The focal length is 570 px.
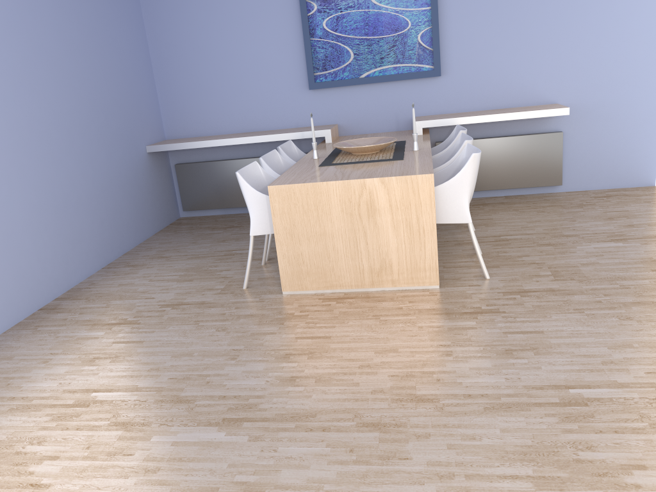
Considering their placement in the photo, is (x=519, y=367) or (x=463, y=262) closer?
(x=519, y=367)

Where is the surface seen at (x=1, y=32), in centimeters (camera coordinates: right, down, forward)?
(-212, -139, 369)

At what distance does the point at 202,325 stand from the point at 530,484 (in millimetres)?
2078

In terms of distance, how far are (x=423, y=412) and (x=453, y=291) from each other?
1.28m

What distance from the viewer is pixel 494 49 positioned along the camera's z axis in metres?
5.19

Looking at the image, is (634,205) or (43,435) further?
(634,205)

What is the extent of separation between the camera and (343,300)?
11.5 feet

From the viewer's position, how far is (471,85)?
17.5 feet

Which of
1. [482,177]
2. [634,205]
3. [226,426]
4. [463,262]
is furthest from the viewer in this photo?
[482,177]

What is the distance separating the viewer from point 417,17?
5146 millimetres

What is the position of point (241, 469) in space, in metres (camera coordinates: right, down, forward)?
(-0.31, 0.82, 2.07)

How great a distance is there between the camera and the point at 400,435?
2.17 metres

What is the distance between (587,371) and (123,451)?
1962 mm

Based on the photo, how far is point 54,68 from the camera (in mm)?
4203

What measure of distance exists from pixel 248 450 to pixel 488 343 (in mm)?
1286

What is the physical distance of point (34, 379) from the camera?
9.58 feet

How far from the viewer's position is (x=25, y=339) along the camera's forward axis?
343cm

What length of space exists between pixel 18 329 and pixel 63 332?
1.20ft

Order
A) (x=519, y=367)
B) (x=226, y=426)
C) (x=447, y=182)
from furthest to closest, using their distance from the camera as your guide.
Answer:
(x=447, y=182)
(x=519, y=367)
(x=226, y=426)

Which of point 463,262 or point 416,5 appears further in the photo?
point 416,5

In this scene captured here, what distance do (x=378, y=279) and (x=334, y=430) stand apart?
144cm

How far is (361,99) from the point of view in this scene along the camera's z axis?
5514mm

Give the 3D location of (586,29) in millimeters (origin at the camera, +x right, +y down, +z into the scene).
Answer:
(2288, -1919, 5028)
